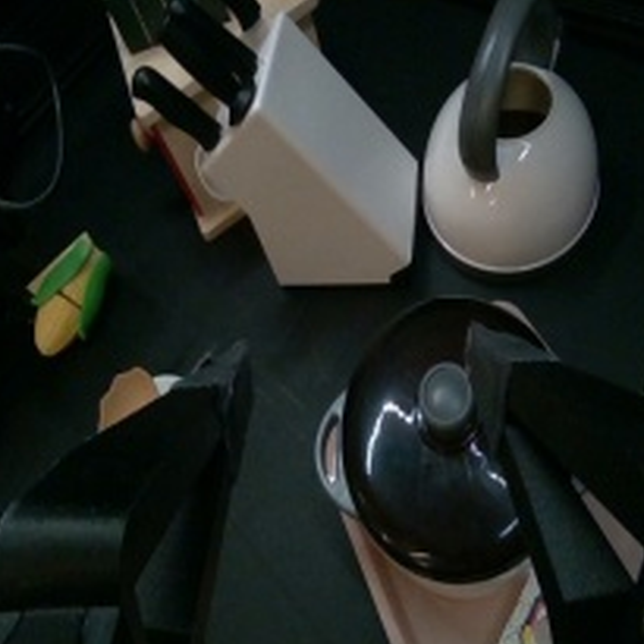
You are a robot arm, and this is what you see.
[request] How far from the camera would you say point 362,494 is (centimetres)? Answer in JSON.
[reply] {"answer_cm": 24.0}
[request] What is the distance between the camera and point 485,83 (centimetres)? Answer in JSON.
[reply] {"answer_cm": 26.4}
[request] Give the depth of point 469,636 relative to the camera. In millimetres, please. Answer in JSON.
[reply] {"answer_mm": 261}
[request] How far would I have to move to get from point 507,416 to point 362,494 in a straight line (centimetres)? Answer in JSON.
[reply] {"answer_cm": 12.8}
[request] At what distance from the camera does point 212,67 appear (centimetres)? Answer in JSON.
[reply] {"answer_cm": 29.1}
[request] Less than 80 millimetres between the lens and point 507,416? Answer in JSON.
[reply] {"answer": false}
